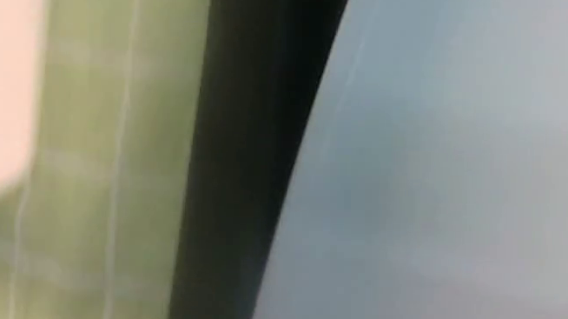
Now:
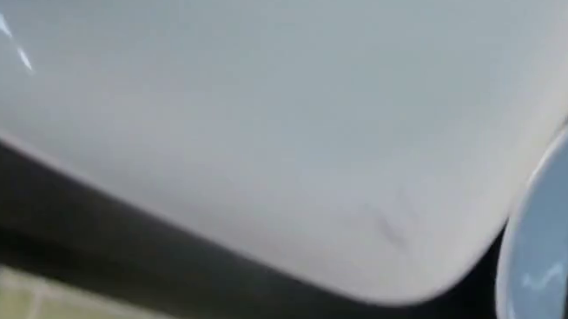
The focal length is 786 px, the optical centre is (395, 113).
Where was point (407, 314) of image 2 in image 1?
out of view
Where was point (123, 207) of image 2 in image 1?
out of view
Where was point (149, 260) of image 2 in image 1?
out of view
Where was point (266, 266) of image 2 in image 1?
out of view
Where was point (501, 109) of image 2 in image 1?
out of view
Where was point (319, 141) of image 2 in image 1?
out of view
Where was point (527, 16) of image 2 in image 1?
out of view
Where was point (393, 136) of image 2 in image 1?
out of view
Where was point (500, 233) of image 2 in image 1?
out of view
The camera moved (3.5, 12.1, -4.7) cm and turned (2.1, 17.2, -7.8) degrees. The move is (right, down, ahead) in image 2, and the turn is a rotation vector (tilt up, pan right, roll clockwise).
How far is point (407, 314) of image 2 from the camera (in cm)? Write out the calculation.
Match in image 1: out of view, so can't triangulate
Depth ≈ 30.7 cm
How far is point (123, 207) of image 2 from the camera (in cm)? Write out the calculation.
Match in image 1: out of view, so can't triangulate
Depth ≈ 30.7 cm
